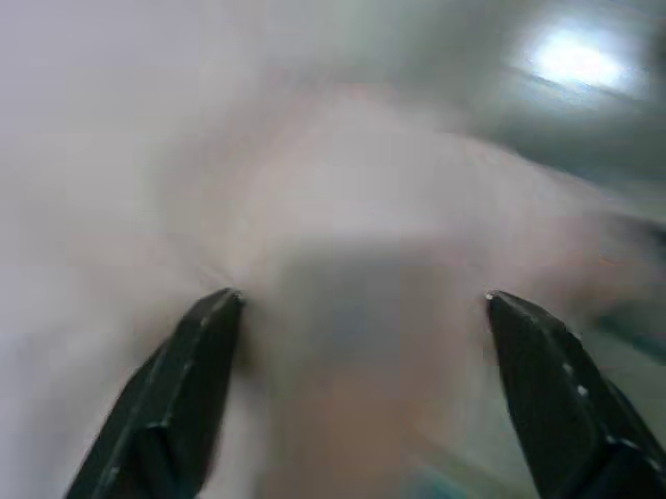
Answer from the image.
From the look of it, the spot at pixel (355, 267) is 9.9 cm from the camera.
Measured from the camera, the spot at pixel (629, 415) is 6.8 cm away.
Going straight from the spot at pixel (162, 353) to the spot at pixel (151, 432) covers 1.6 cm.
In the real scene, the spot at pixel (128, 461) and the spot at pixel (296, 300) are separated by 4.6 cm, point to point.
The spot at pixel (151, 432) lies at roughly 6.8 cm from the camera.
